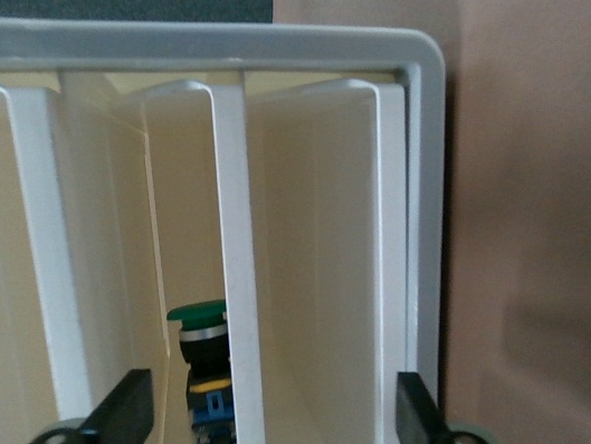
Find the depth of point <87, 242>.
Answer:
approximately 0.18 m
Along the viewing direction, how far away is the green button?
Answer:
approximately 0.25 m
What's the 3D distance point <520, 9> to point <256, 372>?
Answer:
approximately 0.17 m
